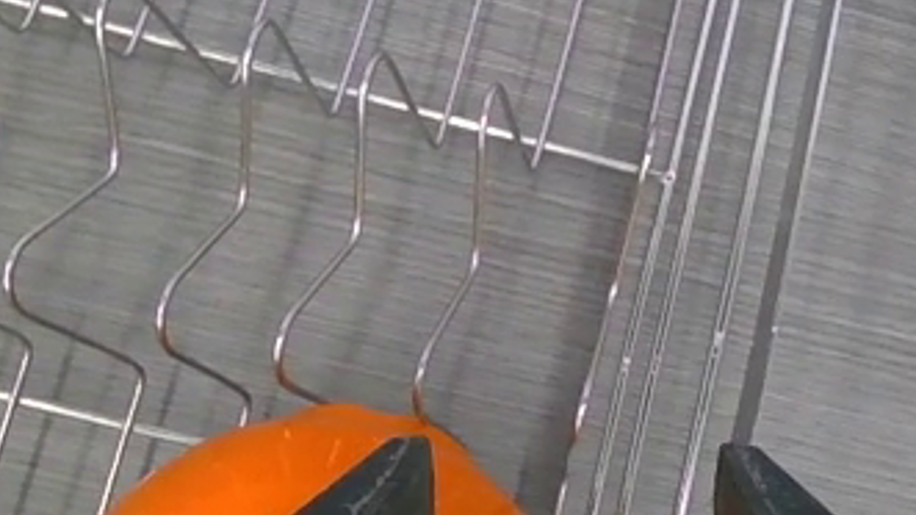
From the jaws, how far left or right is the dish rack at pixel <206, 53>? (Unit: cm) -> left: 11.8 cm
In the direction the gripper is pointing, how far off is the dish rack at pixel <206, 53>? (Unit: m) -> about 0.202 m
